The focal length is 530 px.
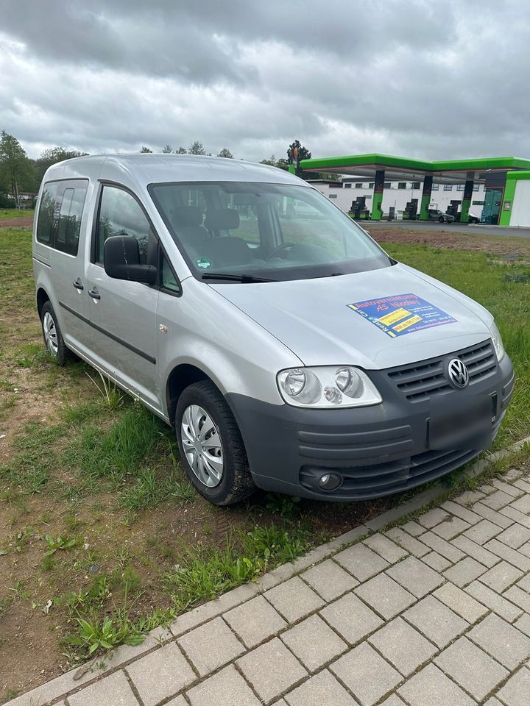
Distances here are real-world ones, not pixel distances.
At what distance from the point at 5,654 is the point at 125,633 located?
1.65ft

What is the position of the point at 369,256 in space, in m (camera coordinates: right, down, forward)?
(0.78, -0.72, 3.92)

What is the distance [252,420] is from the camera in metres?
2.61

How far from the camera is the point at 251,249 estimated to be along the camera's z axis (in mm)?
3551

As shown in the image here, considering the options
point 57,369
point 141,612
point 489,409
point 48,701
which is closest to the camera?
point 48,701

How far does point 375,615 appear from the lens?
2.35 meters

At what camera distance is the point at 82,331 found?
4594 millimetres

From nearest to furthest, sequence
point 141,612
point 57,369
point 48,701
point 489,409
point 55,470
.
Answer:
point 48,701 < point 141,612 < point 489,409 < point 55,470 < point 57,369

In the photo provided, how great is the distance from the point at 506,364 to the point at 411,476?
109 cm

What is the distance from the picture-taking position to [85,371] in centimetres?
540

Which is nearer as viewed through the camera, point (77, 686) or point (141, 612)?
point (77, 686)

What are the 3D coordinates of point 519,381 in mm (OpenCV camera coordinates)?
(2342, 261, 4883)

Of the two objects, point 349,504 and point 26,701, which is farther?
point 349,504

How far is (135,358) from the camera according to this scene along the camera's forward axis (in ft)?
12.1

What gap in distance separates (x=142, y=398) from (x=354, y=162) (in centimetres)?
4322

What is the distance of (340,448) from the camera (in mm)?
2490

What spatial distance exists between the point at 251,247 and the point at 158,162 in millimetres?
1020

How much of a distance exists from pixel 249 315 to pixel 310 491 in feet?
3.07

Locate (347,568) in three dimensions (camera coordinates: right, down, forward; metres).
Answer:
(0.41, 1.07, 2.63)

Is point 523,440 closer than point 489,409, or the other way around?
point 489,409

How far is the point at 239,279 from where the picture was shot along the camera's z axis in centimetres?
314

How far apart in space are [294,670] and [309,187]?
12.0 ft

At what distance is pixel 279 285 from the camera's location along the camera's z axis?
3.15 m
